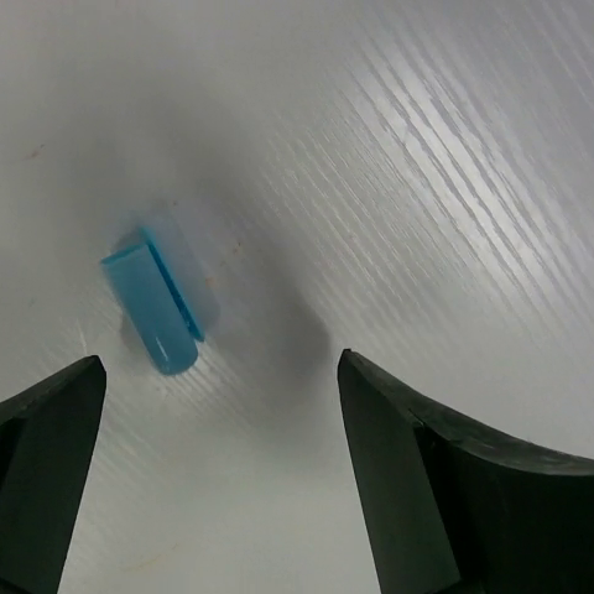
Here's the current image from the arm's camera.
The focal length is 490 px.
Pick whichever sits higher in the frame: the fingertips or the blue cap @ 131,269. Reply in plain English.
The blue cap @ 131,269 is higher in the frame.
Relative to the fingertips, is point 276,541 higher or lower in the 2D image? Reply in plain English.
In the 2D image, point 276,541 appears lower than the fingertips.
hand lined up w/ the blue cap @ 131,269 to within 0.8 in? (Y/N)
N
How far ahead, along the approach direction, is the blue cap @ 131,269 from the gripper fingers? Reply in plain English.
The along-axis distance from the fingertips to the blue cap @ 131,269 works out to 0.8 in.
